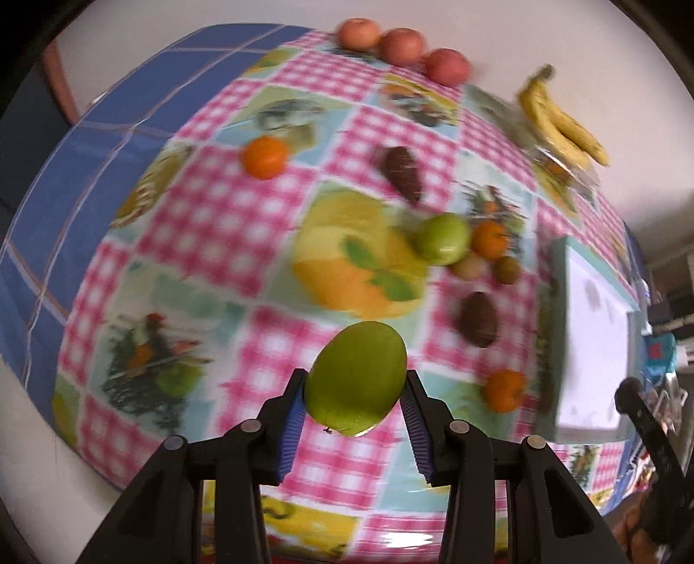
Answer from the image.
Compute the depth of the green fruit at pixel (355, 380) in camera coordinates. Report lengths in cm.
About 8.9 centimeters.
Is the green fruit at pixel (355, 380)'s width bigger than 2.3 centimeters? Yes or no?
Yes.
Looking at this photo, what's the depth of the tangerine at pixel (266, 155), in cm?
About 17.3 centimeters.
